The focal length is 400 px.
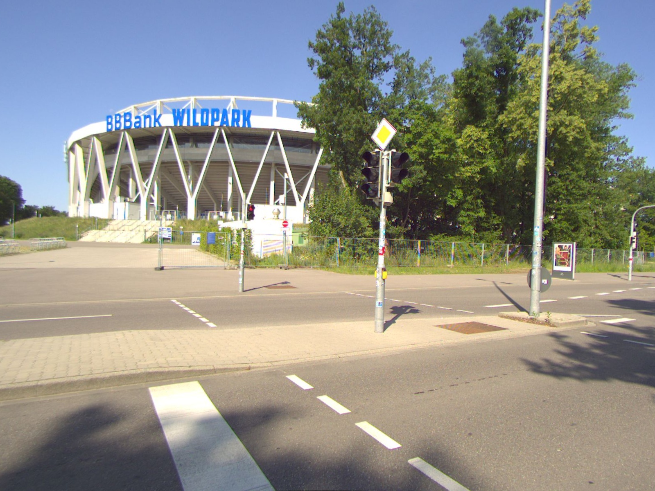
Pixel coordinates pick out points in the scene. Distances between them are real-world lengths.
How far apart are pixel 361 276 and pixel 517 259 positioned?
72.4 ft

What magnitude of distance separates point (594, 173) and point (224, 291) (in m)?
54.8

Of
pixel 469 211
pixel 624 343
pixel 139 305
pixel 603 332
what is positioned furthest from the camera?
pixel 469 211

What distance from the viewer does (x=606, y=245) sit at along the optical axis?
47.4 meters

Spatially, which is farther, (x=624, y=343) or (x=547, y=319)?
(x=547, y=319)

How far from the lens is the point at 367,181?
23.6 feet

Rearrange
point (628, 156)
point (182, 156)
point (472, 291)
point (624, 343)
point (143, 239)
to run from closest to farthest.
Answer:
point (624, 343) → point (472, 291) → point (628, 156) → point (143, 239) → point (182, 156)

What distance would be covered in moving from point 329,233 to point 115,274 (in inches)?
556

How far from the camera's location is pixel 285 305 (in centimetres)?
1029

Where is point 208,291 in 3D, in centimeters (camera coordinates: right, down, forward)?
(-402, 150, 1357)

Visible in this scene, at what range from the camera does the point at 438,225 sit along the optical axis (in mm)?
36088

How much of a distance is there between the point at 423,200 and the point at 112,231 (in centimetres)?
4942

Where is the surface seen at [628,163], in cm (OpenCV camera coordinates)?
(3413, -898, 4605)

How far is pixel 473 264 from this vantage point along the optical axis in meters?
32.0

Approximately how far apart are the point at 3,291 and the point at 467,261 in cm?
2931

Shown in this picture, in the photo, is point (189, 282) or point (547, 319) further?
point (189, 282)

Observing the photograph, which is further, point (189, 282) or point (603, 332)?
point (189, 282)

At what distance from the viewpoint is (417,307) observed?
1034cm

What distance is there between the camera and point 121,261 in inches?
899

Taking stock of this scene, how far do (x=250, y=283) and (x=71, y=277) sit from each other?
6903 mm

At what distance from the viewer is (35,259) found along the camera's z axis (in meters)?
22.1

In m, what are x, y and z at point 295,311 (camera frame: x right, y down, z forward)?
(-0.72, 1.46, 9.19)

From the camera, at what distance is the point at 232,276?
701 inches
